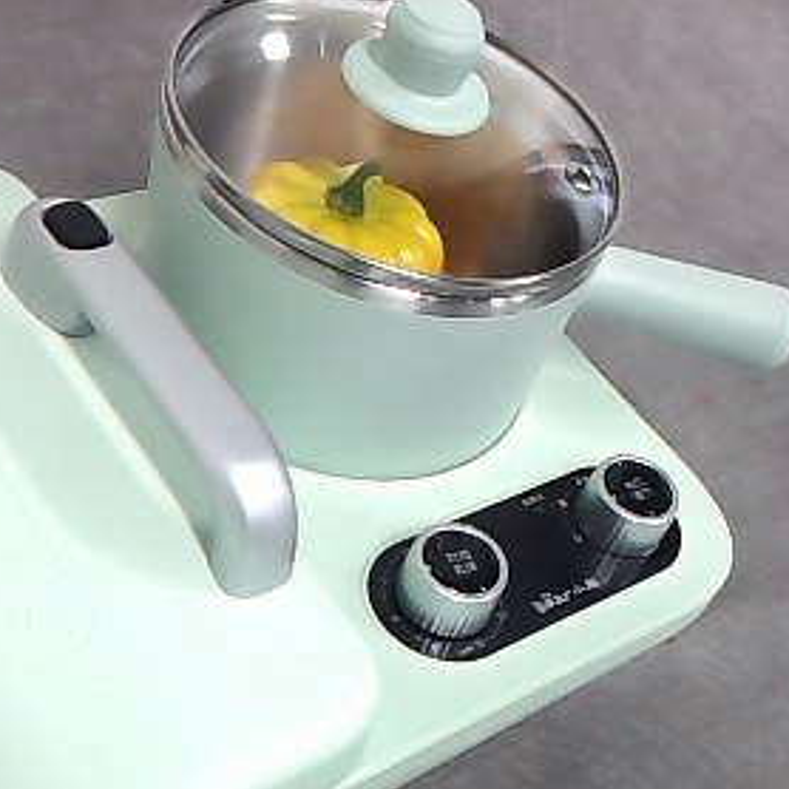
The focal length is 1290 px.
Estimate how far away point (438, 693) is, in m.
0.402
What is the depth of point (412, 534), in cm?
43.9
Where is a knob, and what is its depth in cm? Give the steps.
Pixel: (455, 569)
Edge pixels: (425, 632), (477, 527)
Apparent span = sqrt((477 - 425)^2 + (632 - 527)^2) = 117 px
Actual span: about 3.9 cm
Depth = focal length * actual span / apparent span = 1290 * 3.9 / 117 = 43.0 cm
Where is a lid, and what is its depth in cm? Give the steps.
Pixel: (359, 129)
Edge pixels: (197, 22), (594, 261)
Apparent span = sqrt((594 - 197)^2 + (261 - 22)^2) = 463 px
Actual span: about 15.3 cm
Depth = focal length * actual span / apparent span = 1290 * 15.3 / 463 = 42.6 cm
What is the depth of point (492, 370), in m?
0.427
